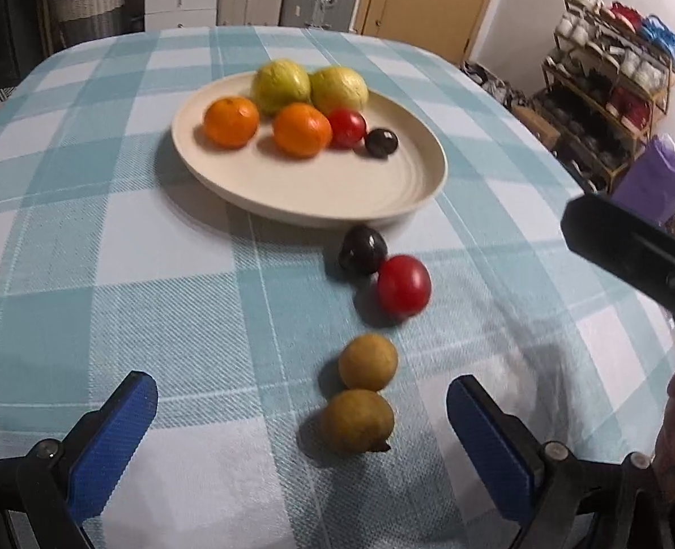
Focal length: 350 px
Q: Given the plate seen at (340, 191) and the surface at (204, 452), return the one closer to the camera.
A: The surface at (204, 452).
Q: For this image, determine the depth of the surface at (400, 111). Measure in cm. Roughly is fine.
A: 28 centimeters.
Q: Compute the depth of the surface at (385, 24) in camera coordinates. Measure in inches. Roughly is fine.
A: 75 inches.
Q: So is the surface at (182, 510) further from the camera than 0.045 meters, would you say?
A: Yes.
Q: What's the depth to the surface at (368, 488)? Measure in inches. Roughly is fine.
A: 5 inches.
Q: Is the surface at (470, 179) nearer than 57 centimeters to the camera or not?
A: Yes.
